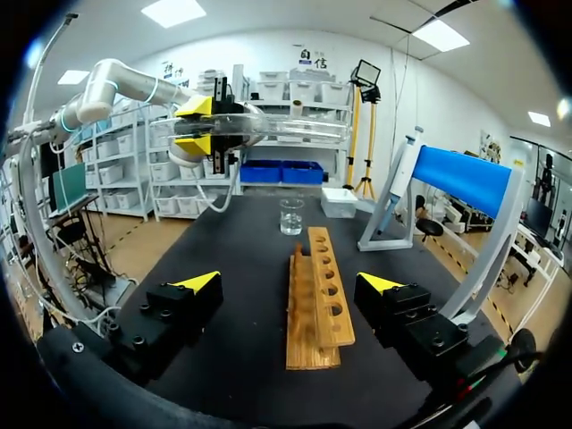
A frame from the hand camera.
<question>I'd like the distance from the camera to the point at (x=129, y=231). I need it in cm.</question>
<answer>176.9 cm</answer>
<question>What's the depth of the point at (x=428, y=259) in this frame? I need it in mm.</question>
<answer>377 mm</answer>
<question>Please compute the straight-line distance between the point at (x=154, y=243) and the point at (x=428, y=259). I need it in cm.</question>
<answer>222.2 cm</answer>
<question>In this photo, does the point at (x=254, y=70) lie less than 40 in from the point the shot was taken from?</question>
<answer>no</answer>
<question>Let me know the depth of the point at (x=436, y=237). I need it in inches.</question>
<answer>77.1 in</answer>
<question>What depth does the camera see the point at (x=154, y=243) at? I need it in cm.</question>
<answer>163.0 cm</answer>
